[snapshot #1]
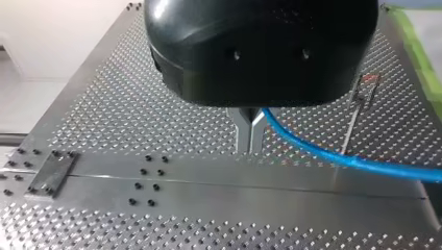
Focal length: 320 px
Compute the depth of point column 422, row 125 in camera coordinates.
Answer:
59.0 centimeters
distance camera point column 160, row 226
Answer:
46.4 centimeters
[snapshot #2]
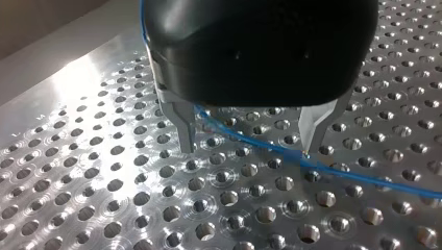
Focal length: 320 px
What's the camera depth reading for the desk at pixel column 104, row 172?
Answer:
18.1 centimeters
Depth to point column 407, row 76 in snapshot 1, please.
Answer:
70.1 centimeters
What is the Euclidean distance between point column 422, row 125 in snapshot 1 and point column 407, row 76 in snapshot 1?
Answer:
16.2 centimeters
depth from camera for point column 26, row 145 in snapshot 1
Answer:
59.3 centimeters
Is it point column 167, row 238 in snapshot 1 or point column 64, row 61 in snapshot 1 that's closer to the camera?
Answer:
point column 167, row 238 in snapshot 1
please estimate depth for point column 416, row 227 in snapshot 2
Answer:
13.0 centimeters
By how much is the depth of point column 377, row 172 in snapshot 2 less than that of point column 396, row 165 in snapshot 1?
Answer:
35.1 centimeters
